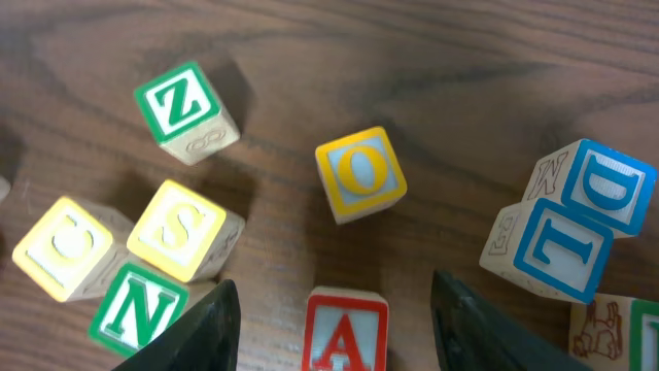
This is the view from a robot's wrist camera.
Which is at less depth: the surface at (439,25) or the surface at (16,260)? -> The surface at (16,260) is closest.
Is the surface at (462,222) in excess of 6.7 centimetres from the lens? True or false? -> true
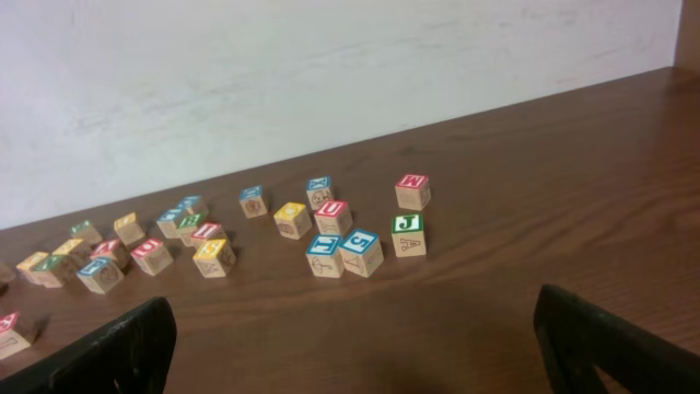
Which is at less depth: the surface at (386,364) or the surface at (551,358)? -> The surface at (551,358) is closest.
Is the surface at (348,304) in excess of 10 centimetres from the lens? True or false? -> true
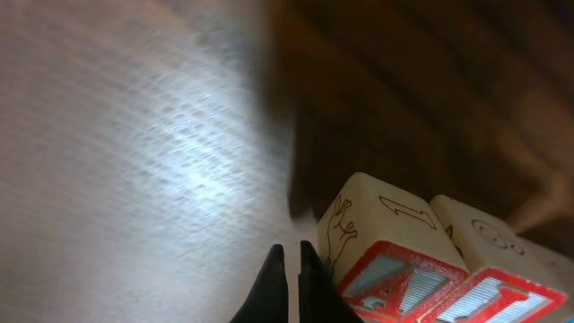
Which is at less depth: the surface at (163,237) or the surface at (398,90)? -> The surface at (398,90) is closest.
Is the surface at (526,41) in excess of 3.1 centimetres from the lens? True or false? -> true
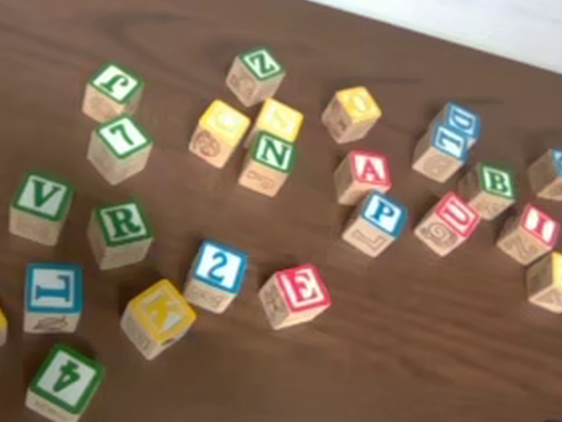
Which is at less depth: the surface at (165,31) or the surface at (334,400)? -> The surface at (334,400) is closest.
Is the surface at (330,406) in excess of 26 centimetres from the lens? True or false? -> true
